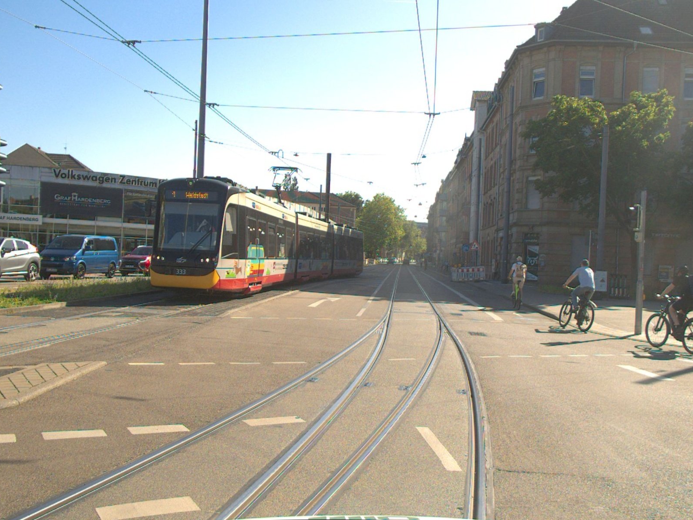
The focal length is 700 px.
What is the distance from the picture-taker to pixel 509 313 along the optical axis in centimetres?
2386

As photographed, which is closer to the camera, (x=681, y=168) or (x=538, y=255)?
(x=681, y=168)

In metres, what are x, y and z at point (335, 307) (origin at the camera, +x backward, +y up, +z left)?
(-22.12, -1.44, 0.36)

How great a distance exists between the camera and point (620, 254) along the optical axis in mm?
46335

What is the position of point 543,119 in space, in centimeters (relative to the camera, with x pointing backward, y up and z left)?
(-3906, 742, -1090)

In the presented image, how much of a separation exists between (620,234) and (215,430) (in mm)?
44370

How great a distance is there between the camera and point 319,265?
38.3 m

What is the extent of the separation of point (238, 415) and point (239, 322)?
897cm

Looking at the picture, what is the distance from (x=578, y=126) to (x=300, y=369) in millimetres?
31457

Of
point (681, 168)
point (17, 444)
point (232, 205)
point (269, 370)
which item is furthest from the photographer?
point (681, 168)

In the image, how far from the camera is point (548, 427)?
279 inches

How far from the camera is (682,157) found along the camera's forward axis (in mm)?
37452

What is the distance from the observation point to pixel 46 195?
182 ft

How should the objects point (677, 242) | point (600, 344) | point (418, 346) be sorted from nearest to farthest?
point (418, 346)
point (600, 344)
point (677, 242)

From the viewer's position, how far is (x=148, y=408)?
280 inches

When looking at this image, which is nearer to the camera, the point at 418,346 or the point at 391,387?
the point at 391,387

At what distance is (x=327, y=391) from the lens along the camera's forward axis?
8480mm

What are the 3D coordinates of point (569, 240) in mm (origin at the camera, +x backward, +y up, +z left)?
(-46435, 1239, -14662)

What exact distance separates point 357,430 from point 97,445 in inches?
93.3

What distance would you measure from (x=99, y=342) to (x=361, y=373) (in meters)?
4.80

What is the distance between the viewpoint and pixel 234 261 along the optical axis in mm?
20462

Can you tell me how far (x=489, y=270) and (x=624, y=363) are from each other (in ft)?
169

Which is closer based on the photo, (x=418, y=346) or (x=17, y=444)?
(x=17, y=444)
